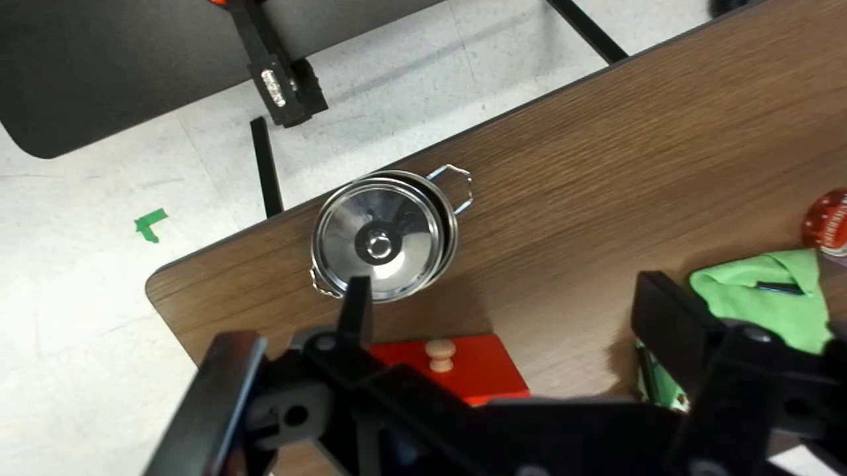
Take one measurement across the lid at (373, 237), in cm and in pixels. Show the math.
Physical size ≈ 9.3 cm
Edges: (316, 224), (442, 253)
Size in the image = √((442 − 316)² + (253 − 224)²) = 129 px
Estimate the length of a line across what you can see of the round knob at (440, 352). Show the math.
Physical size ≈ 2.4 cm
Edges: (440, 339), (440, 372)
Size in the image = 372 − 339 = 33 px
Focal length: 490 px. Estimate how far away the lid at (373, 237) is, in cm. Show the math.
Depth = focal length × physical size ÷ size in the image = 490 × 9.3 ÷ 129 = 35.3 cm
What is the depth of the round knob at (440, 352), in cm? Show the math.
Depth = focal length × physical size ÷ size in the image = 490 × 2.4 ÷ 33 = 35.6 cm
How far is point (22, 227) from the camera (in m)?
1.026
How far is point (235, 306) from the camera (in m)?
0.400
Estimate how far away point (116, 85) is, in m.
0.278
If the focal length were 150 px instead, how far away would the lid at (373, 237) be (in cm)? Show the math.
Depth = focal length × physical size ÷ size in the image = 150 × 9.3 ÷ 129 = 10.8 cm
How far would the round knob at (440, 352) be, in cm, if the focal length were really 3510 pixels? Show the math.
Depth = focal length × physical size ÷ size in the image = 3510 × 2.4 ÷ 33 = 255.3 cm
